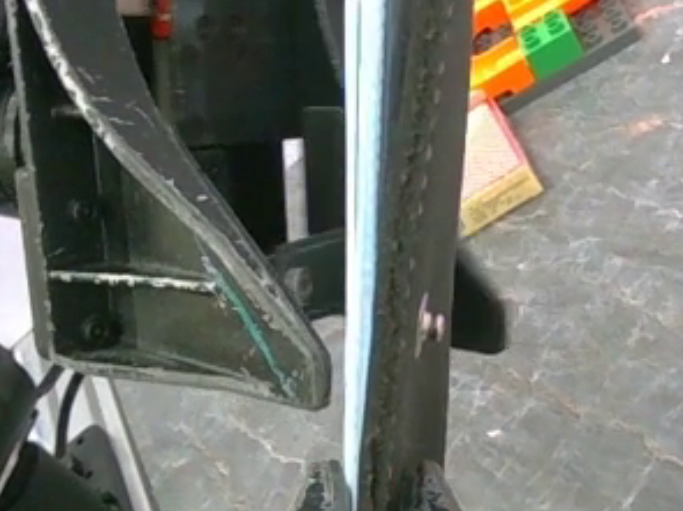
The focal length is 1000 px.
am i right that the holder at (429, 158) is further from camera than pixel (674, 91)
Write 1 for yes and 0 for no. 0
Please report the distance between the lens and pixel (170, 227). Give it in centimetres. Around 23.7 centimetres.
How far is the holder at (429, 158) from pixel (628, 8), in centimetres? Looks like 56.4 centimetres.
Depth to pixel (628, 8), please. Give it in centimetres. That's 63.0 centimetres.
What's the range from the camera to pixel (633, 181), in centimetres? 50.2 centimetres, roughly.
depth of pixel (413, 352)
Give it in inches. That's 4.4 inches.
